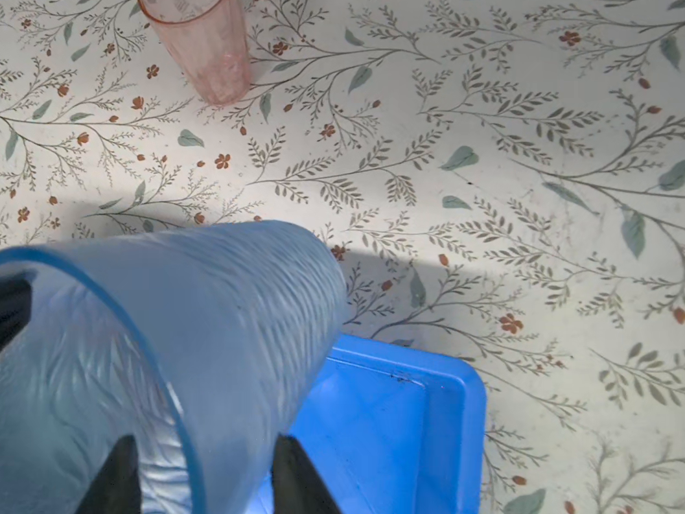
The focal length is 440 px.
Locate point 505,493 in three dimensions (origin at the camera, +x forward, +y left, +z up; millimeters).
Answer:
(375, -105, -155)

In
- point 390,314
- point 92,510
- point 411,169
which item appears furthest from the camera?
point 411,169

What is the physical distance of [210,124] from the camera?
43.3 cm

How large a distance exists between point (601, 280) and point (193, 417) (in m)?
0.39

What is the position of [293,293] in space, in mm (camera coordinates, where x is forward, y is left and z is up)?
(149, 17, -11)

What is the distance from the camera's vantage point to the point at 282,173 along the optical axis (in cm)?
42.3

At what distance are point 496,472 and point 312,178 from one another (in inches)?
10.03

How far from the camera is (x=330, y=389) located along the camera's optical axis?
379mm

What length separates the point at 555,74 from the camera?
0.45 meters

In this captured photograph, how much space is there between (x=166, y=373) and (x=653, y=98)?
1.572ft

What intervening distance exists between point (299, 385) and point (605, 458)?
0.32 meters

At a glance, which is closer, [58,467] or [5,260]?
[5,260]

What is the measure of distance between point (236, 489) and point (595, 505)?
0.36m

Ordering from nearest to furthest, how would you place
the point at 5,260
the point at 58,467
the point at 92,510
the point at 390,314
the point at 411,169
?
the point at 92,510
the point at 5,260
the point at 58,467
the point at 390,314
the point at 411,169

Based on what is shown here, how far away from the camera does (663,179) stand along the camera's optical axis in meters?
0.43

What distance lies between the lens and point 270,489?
36.0 centimetres

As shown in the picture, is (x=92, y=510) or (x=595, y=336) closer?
(x=92, y=510)

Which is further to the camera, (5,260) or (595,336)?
(595,336)

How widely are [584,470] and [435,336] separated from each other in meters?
0.12

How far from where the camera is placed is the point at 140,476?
0.07 m

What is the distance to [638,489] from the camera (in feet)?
1.25

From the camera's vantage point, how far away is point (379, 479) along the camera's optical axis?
36.7cm

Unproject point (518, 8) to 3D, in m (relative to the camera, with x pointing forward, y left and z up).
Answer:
(0.460, -0.158, 0.222)
